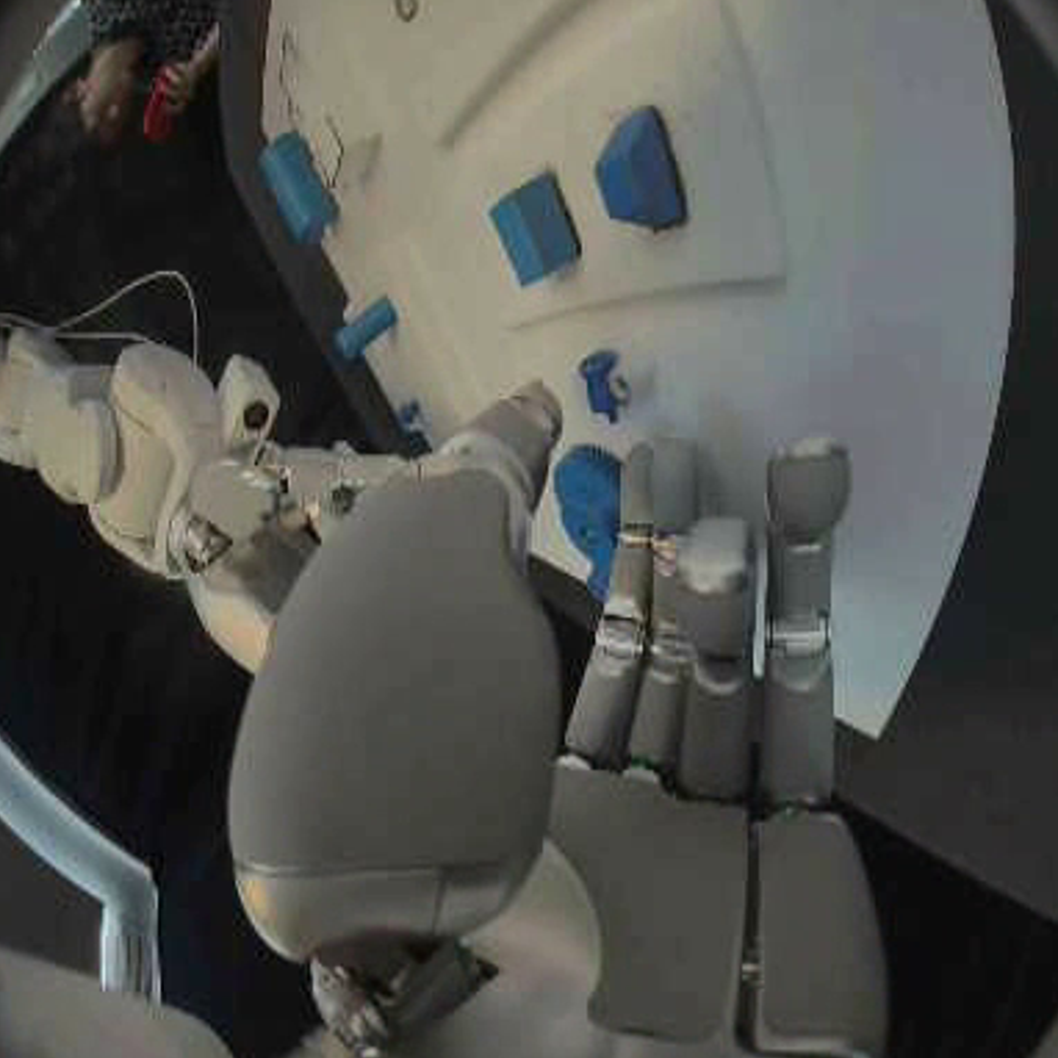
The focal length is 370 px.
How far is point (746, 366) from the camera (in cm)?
8.9
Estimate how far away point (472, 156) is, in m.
0.100
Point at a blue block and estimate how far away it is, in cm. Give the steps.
Location: (535, 228)
Opposite edges: (519, 190), (554, 269)
Size in the image = √((554 - 519)² + (269 - 190)²) = 86 px
Physical size ≈ 2.0 cm
Depth = focal length · physical size / size in the image = 370 · 2.0 / 86 = 8.6 cm
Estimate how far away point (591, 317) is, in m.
0.116
